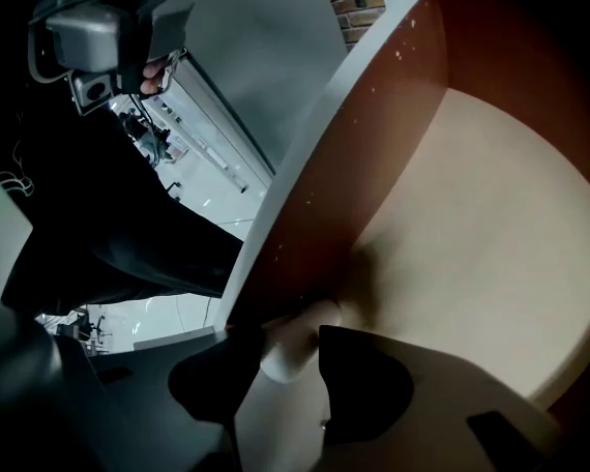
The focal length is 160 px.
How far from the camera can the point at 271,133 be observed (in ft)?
1.225

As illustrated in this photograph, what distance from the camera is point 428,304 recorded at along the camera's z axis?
0.109 metres

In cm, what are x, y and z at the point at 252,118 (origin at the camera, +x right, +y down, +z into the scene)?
(-10.4, -29.7, 33.6)

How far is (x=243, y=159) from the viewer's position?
1.343ft

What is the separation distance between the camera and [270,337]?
0.097 m

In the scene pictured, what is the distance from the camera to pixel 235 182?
0.974 metres

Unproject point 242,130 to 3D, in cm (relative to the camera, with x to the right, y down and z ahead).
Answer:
(-13.0, -27.0, 34.9)

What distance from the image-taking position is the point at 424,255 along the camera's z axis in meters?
0.115

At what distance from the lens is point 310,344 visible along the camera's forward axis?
0.337 ft

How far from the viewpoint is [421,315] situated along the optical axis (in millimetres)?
111

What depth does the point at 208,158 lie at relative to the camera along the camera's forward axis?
32.89 inches
